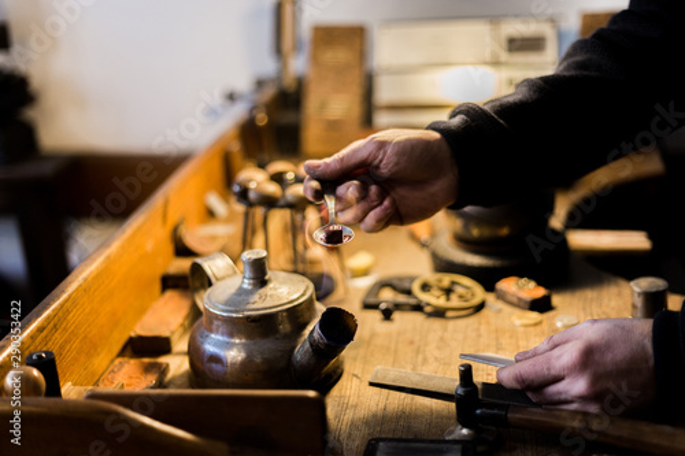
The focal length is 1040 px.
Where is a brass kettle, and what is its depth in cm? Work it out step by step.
Location: (263, 327)
Edge pixels: (195, 299), (341, 359)
Size in the image = √((341 - 195)² + (359 - 299)²) = 158 px
Actual size ≈ 15.6 cm
Depth = focal length × actual size / size in the image = 1040 × 15.6 / 158 = 102.7 cm
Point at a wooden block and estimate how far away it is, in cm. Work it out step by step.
Location: (608, 241)
Edge pixels: (566, 238), (651, 244)
Size in the image = √((651 - 566)² + (244 - 238)²) = 85 px
Actual size ≈ 11.6 cm
Depth = focal length × actual size / size in the image = 1040 × 11.6 / 85 = 141.9 cm
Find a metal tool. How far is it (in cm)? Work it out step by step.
Location: (441, 386)
Edge pixels: (370, 377), (534, 404)
Size in the image = √((534 - 370)² + (404 - 377)²) = 166 px
Actual size ≈ 16.7 cm
Depth = focal length × actual size / size in the image = 1040 × 16.7 / 166 = 104.6 cm
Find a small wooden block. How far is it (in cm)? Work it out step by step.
Location: (134, 374)
Edge pixels: (100, 377), (167, 371)
Size in the image = √((167 - 100)² + (377 - 371)²) = 67 px
Actual size ≈ 7.1 cm
Depth = focal length × actual size / size in the image = 1040 × 7.1 / 67 = 110.2 cm
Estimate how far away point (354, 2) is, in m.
1.99
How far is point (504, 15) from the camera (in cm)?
190.3
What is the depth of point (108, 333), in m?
1.14
